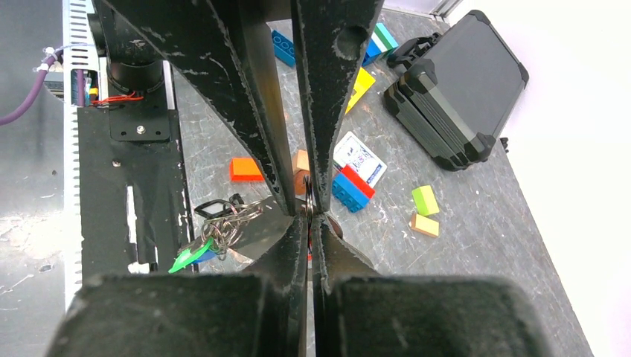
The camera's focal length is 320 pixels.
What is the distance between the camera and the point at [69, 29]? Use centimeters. 43.1
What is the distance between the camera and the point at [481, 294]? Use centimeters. 3.3
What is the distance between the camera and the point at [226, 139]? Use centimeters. 46.9
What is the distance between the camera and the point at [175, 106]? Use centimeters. 45.5
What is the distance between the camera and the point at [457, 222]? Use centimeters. 60.2
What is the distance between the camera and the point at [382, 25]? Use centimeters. 66.7
